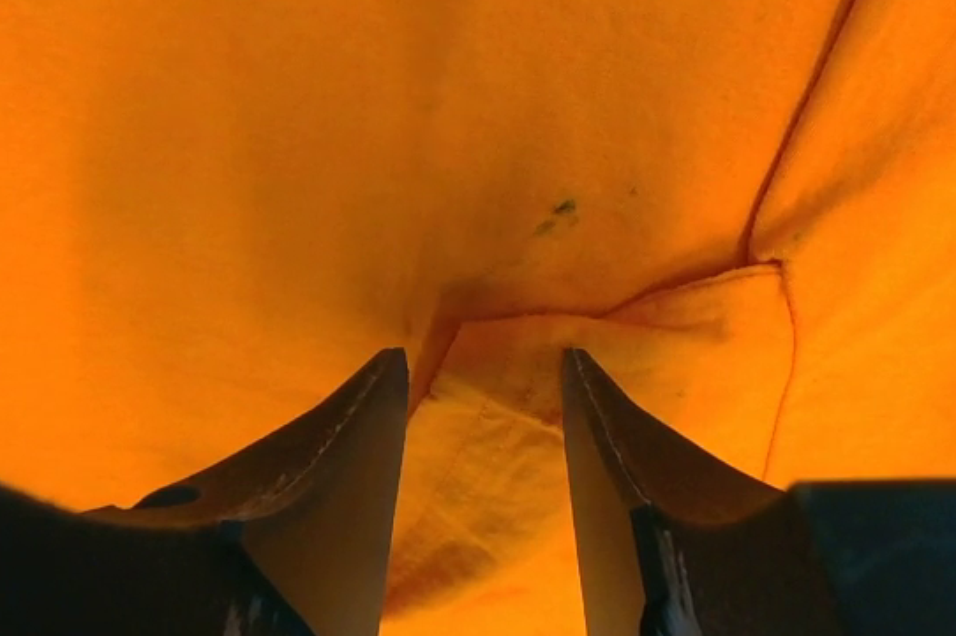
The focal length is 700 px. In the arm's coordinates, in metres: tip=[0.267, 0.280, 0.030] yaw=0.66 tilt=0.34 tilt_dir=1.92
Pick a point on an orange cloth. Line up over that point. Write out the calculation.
Orange cloth: at (711, 118)
Where the gripper would land: (480, 349)
Offset right in the image ~ 0.047 m
Offset up in the image ~ 0.049 m
Image right, in the arm's axes = (cos(yaw), sin(yaw)) = (cos(0.66), sin(0.66)) = (0.790, 0.613)
Image up, in the arm's axes = (-sin(yaw), cos(yaw)) = (-0.613, 0.790)
Move = offset right * image right + offset up * image up = 0.047 * (0.790, 0.613) + 0.049 * (-0.613, 0.790) = (0.007, 0.068) m
Target = tip + move = (0.267, 0.280) + (0.007, 0.068) = (0.274, 0.348) m
Distance to move = sqrt(0.007**2 + 0.068**2) = 0.068 m
Lined up before moving (within 0.02 m)? 0.068 >= 0.02, so no
